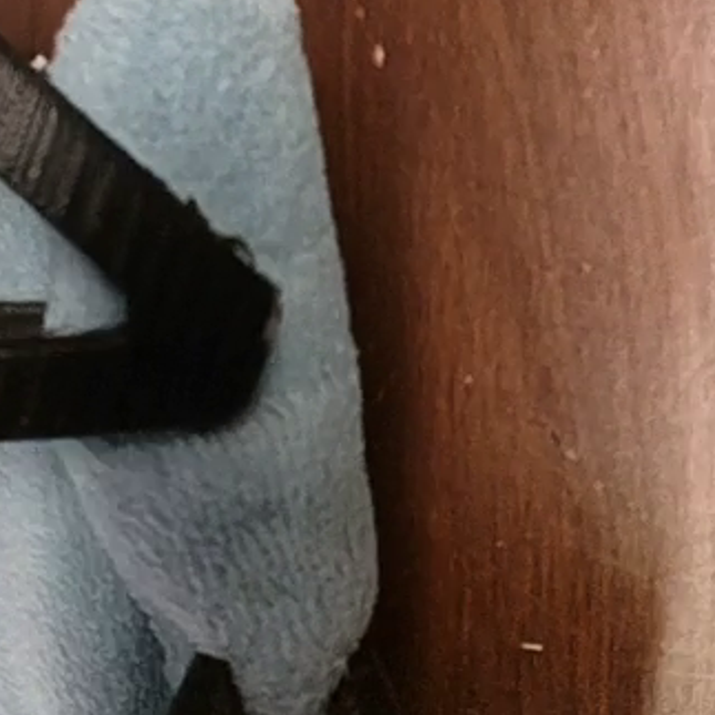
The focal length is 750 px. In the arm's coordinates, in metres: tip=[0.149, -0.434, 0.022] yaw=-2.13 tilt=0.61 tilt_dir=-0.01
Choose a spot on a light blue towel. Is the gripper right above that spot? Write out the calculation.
Light blue towel: at (40, 605)
Going straight down, the gripper lands at: (314, 633)
Gap right in the image: about -0.038 m
Gap up in the image: about 0.004 m
Image right, in the arm's axes = (cos(yaw), sin(yaw)) = (cos(-2.13), sin(-2.13)) = (-0.531, -0.848)
Image up, in the arm's axes = (-sin(yaw), cos(yaw)) = (0.848, -0.531)
Move = gap right * image right + gap up * image up = -0.038 * (-0.531, -0.848) + 0.004 * (0.848, -0.531) = (0.024, 0.030) m
New position = tip + move = (0.149, -0.434) + (0.024, 0.030) = (0.173, -0.404) m
Distance to move = sqrt(0.024^2 + 0.030^2) = 0.038 m
Lined up (within 0.02 m)? 0.038 >= 0.02, so no
